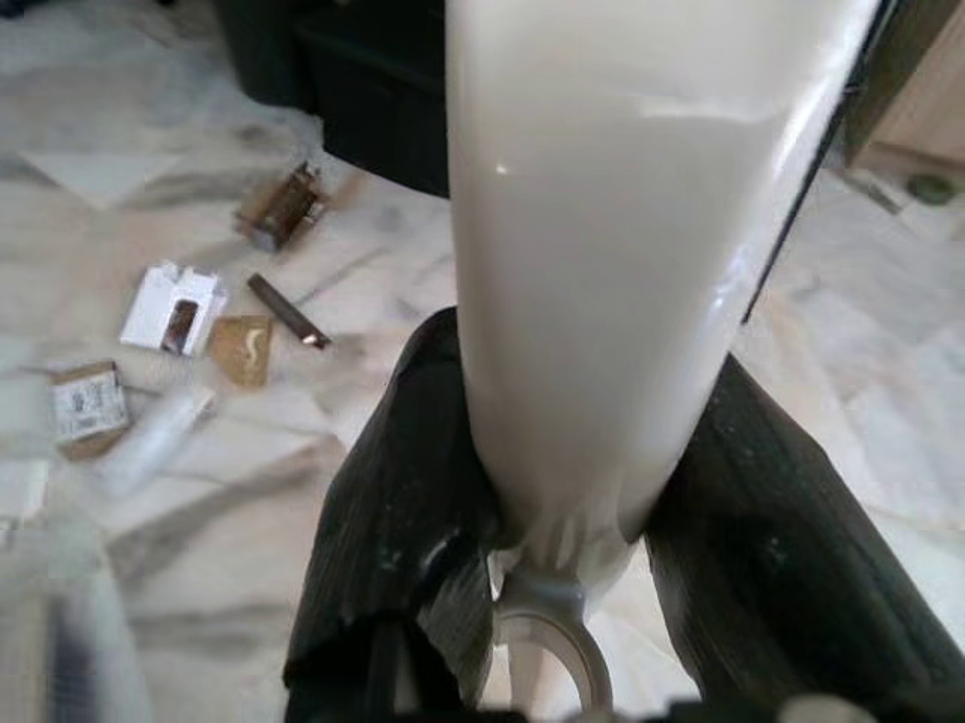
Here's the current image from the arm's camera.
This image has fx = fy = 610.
Would a small pan to the left move the small white carton at pixel [171, 305] closer to the edge of the picture?
no

If the robot was trying to centre the dustpan, did its aim overshoot to the right?
no

